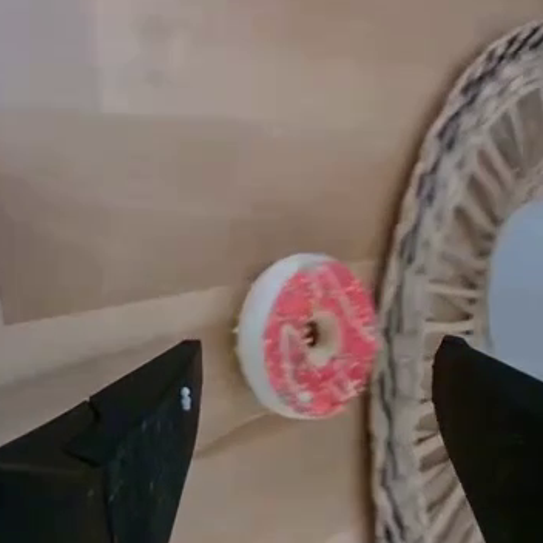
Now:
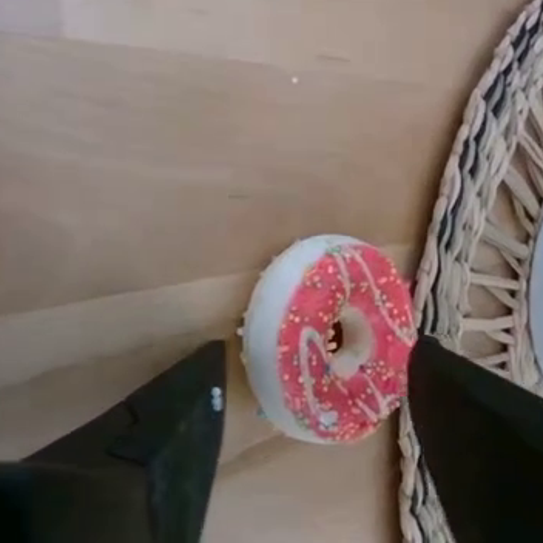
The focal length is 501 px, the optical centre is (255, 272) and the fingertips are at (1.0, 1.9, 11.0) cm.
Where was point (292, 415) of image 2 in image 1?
[275, 393]
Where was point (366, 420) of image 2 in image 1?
[336, 399]
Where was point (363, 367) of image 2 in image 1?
[334, 358]
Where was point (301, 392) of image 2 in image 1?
[282, 375]
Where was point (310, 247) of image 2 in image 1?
[290, 263]
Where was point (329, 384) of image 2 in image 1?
[305, 370]
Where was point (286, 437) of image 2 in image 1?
[271, 413]
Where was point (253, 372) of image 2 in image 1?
[245, 361]
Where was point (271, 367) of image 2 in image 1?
[258, 356]
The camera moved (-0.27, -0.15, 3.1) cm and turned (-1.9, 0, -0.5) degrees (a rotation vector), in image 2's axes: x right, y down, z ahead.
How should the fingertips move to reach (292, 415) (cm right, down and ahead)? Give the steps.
Same point in image 1: (275, 393)
Lens distortion: small
Without the rotation = (275, 393) rotated by (1.9, 0, 0.5) degrees = (274, 376)
Parallax in y = 376 - 415 = -39 px
Pixels from centre = 376 - 272 = 104 px
Depth = (focal length · move down - pixels from centre · move ahead) / parallax = (501 · (-0.15) - 104 · 3.1) / (-39) = (-75.15 - 322.4) / (-39) = -397.55 / (-39) = 10.2 cm
Right of the camera = (x - centre x) · depth / focal length = (292 - 255) · 10.2 / 501 = 0.8 cm
Down from the camera = (y - centre y) · depth / focal length = (415 - 272) · 10.2 / 501 = 2.9 cm
Offset = (right, down, depth) - fingertips = (0.8, 2.9, 10.2) - (1.0, 1.9, 11.0) = (-0.2, 1.0, -0.8) cm
Between the fingers? yes
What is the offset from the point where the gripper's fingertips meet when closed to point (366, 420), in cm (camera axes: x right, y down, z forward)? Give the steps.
Same point in image 1: (336, 399)
Lens distortion: small
Without the rotation = (336, 399) rotated by (1.9, 0, 0.5) degrees = (334, 382)
Parallax in y = 382 - 420 = -38 px
Pixels from centre = 382 - 272 = 110 px
Depth = (focal length · move down - pixels from centre · move ahead) / parallax = (501 · (-0.15) - 110 · 3.1) / (-38) = (-75.15 - 341) / (-38) = -416.15 / (-38) = 11.0 cm
Right of the camera = (x - centre x) · depth / focal length = (366 - 255) · 11.0 / 501 = 2.4 cm
Down from the camera = (y - centre y) · depth / focal length = (420 - 272) · 11.0 / 501 = 3.2 cm
Offset = (right, down, depth) - fingertips = (2.4, 3.2, 11.0) - (1.0, 1.9, 11.0) = (1.4, 1.3, 0.0) cm
Between the fingers? maybe
